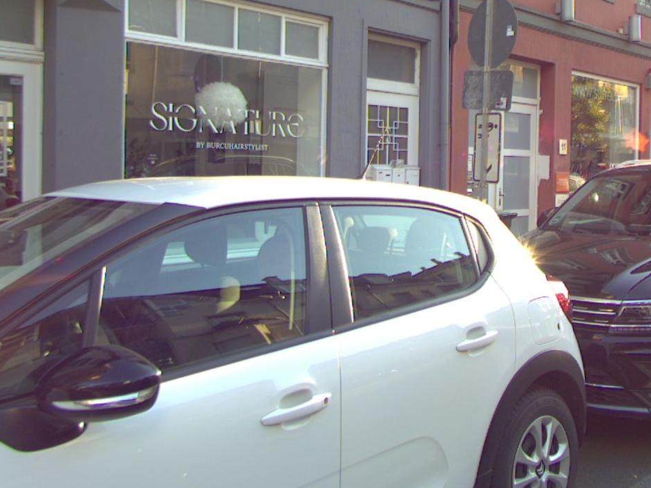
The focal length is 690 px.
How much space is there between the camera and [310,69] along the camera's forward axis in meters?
7.96

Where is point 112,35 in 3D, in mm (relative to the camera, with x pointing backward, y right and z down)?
(-6010, -1855, -1755)

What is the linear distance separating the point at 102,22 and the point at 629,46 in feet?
31.4

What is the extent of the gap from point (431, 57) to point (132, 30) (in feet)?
12.9

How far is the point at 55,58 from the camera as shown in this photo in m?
6.02

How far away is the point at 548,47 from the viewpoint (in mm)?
10228

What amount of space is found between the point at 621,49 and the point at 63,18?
9.62 meters

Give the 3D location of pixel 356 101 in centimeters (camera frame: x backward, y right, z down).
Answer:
(-786, 36, -158)

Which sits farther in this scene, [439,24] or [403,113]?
[403,113]

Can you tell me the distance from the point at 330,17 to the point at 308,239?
4.51 metres

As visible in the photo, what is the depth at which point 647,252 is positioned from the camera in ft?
13.0

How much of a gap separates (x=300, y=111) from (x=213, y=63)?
261 centimetres

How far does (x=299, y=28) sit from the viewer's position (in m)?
7.82

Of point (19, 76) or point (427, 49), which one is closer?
point (19, 76)

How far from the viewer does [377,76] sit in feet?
27.1

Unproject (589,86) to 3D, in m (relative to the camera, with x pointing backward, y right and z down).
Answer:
(-13.61, 5.41, -3.08)

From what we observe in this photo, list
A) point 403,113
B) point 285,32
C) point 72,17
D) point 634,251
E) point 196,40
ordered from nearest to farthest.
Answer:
1. point 634,251
2. point 72,17
3. point 196,40
4. point 285,32
5. point 403,113

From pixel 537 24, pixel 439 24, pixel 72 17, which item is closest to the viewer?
pixel 72 17

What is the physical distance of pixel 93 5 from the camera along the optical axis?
5.90 metres

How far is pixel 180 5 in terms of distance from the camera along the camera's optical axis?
6.48 metres

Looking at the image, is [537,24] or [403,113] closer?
[403,113]

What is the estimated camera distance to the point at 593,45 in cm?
1105

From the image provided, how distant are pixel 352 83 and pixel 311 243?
4367mm
